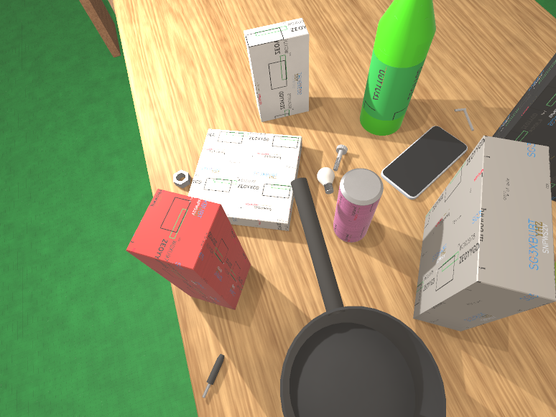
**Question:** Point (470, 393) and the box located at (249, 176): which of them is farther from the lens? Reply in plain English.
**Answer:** the box located at (249, 176)

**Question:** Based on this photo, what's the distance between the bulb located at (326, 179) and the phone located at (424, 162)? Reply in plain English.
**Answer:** roughly 170 millimeters

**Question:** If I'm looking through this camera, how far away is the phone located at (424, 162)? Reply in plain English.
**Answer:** The camera is 574 millimeters from the phone located at (424, 162).

